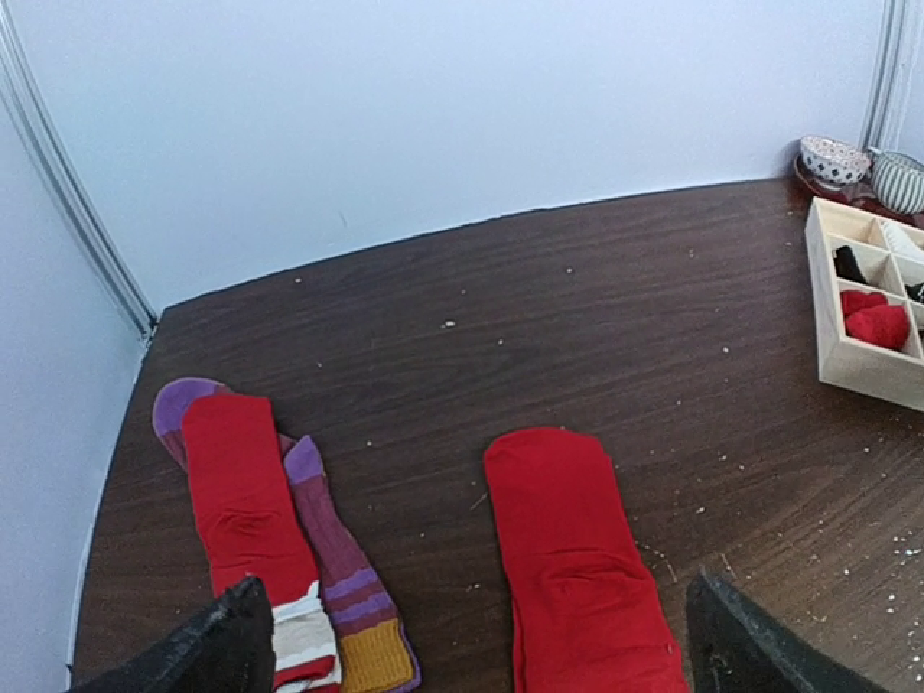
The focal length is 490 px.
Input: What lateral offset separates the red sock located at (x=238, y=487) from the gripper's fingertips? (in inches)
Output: Best guess: 7 in to the left.
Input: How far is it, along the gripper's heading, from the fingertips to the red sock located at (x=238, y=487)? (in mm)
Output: About 188 mm, forward only.
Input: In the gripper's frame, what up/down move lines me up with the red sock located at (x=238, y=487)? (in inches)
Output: The gripper should go 5 in down.
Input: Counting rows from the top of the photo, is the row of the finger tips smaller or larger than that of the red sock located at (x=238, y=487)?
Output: The row number is larger for the finger tips.
